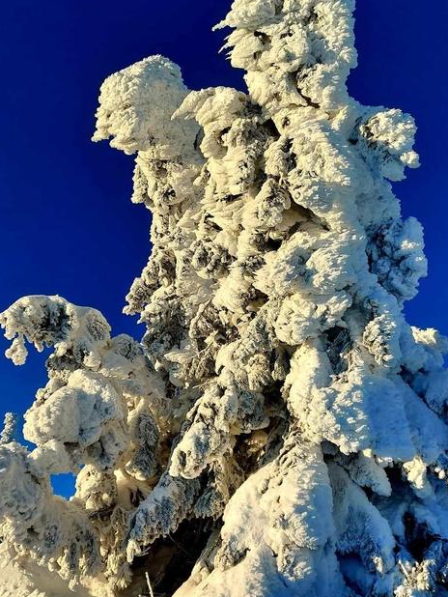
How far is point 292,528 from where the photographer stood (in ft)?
35.2

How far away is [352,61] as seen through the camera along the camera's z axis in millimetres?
15824

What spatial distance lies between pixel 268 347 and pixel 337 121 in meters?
7.12

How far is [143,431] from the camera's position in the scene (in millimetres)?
17084

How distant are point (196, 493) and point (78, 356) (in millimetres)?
5949

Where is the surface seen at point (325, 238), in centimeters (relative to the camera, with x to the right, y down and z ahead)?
(282, -166, 1403)

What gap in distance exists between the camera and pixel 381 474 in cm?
1222

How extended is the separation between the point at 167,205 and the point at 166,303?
14.1 feet

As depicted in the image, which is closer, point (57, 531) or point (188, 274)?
point (57, 531)

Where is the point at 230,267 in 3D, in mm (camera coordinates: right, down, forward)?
(198, -962, 15735)

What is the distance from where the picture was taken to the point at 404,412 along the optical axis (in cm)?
1160

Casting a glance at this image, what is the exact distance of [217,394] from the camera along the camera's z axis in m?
13.9

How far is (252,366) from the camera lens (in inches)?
546

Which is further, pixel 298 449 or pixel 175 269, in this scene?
pixel 175 269

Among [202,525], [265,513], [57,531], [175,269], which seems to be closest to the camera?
[265,513]

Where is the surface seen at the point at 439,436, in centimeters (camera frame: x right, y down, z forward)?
(538, 343, 1235)

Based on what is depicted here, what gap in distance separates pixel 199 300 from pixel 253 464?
606cm

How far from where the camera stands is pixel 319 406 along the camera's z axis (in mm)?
11595

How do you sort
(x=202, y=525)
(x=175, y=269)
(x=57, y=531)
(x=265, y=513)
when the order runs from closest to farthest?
(x=265, y=513), (x=57, y=531), (x=202, y=525), (x=175, y=269)

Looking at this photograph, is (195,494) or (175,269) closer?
(195,494)

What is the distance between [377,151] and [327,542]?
11.0 m

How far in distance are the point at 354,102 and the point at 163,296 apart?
391 inches

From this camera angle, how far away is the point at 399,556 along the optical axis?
11103mm
